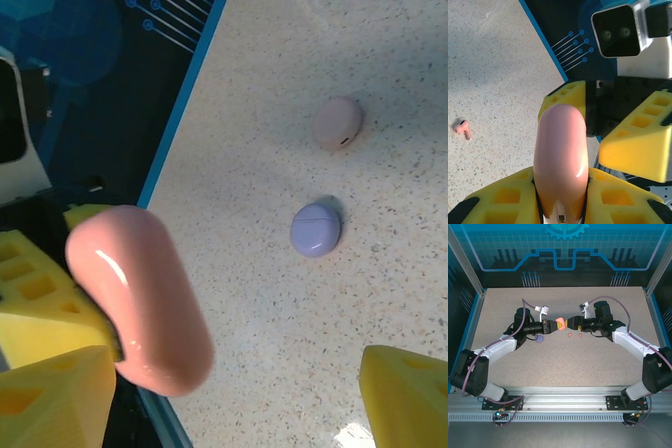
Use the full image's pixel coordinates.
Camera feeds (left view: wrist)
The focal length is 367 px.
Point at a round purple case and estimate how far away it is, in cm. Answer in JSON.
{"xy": [316, 230], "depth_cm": 31.5}
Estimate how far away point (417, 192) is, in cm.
27.4
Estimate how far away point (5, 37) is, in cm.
55.0
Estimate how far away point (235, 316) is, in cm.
40.2
